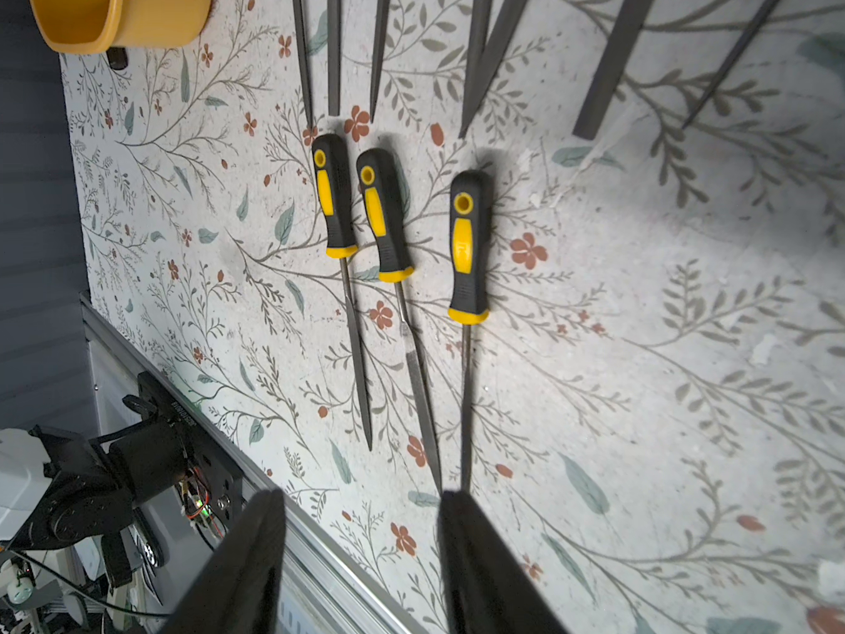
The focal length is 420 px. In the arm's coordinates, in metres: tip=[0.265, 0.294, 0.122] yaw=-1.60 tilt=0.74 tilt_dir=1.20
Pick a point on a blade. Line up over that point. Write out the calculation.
Blade: pixel (352, 319)
Where the gripper would land: (544, 351)
Error right in the picture: about -0.105 m
Error up in the picture: about -0.009 m, ignoring height (the point only appears above the landing spot because of the viewpoint)
Picture right, in the arm's axes = (cos(yaw), sin(yaw)) = (cos(-1.60), sin(-1.60)) = (-0.029, -1.000)
Picture up, in the arm's axes = (-sin(yaw), cos(yaw)) = (1.000, -0.029)
Move = error right * picture right + error up * picture up = -0.105 * (-0.029, -1.000) + (-0.009) * (1.000, -0.029) = (-0.006, 0.105) m
Target = tip + move = (0.265, 0.294) + (-0.006, 0.105) = (0.259, 0.399) m
Distance to move = sqrt((-0.006)^2 + 0.105^2) = 0.105 m
Already lined up (within 0.02 m)? 0.105 >= 0.02, so no
